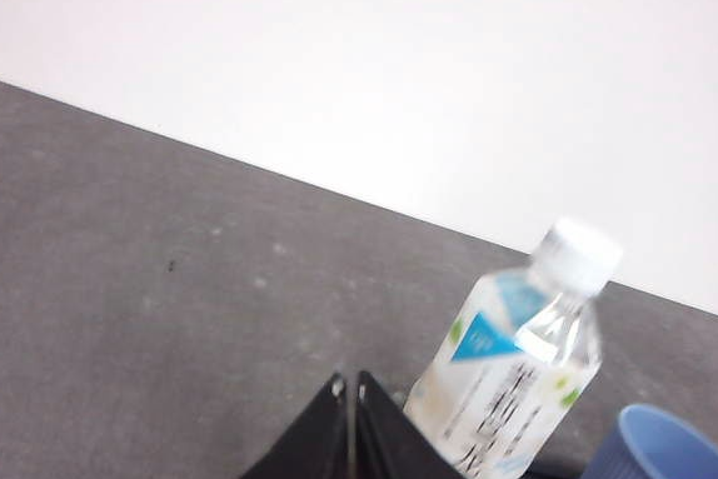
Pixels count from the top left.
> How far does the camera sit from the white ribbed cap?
roughly 0.226 meters
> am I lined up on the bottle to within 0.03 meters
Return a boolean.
false
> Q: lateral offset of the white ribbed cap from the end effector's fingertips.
right 0.087 meters
